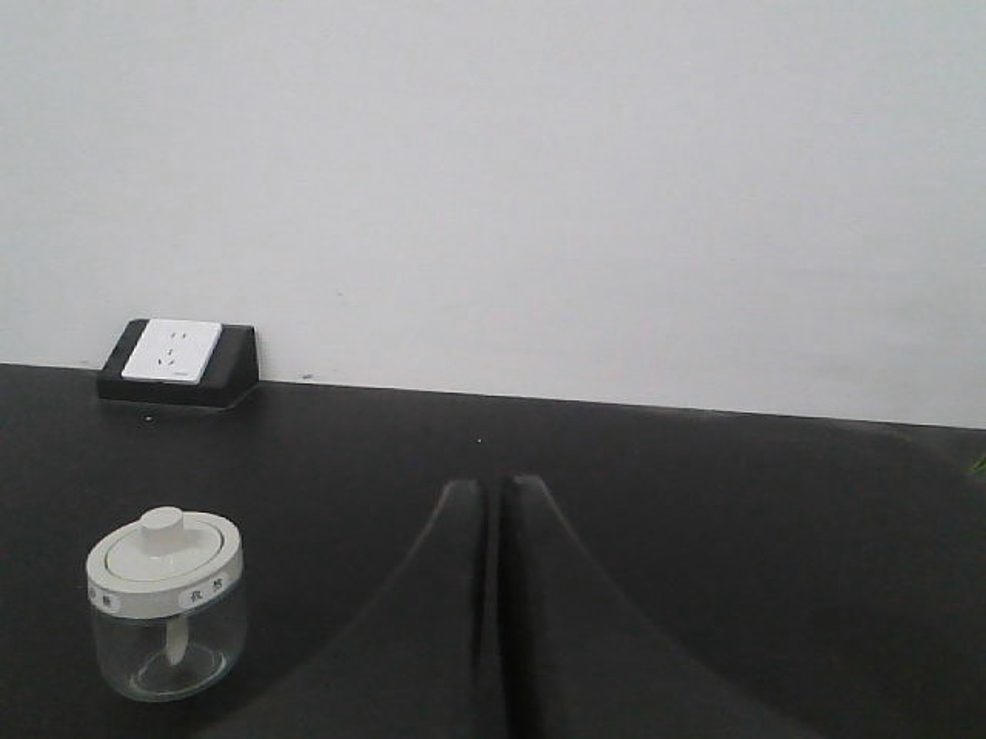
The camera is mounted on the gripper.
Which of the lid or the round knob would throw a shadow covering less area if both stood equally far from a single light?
the round knob
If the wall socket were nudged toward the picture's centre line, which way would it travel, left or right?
right
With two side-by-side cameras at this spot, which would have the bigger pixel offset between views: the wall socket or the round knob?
the round knob
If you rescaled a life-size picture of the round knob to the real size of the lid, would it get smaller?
no
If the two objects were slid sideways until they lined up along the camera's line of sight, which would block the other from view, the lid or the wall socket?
the lid
